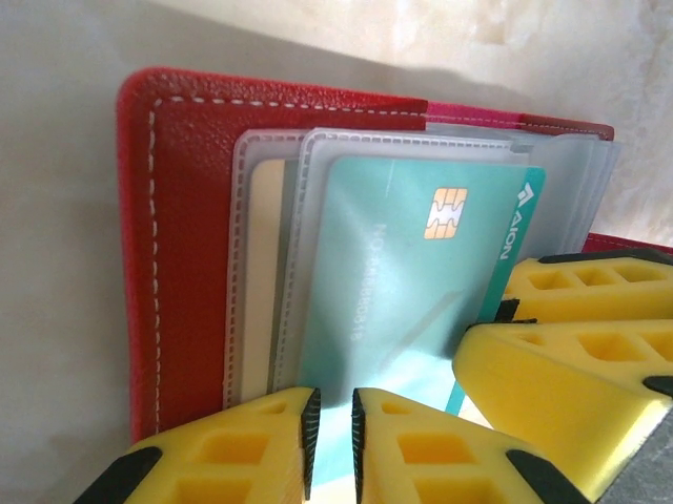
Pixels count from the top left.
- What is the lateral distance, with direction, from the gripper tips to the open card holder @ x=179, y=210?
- Left by 2.2 centimetres
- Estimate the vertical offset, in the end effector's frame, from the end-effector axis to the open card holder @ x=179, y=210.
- Up by 5.2 centimetres
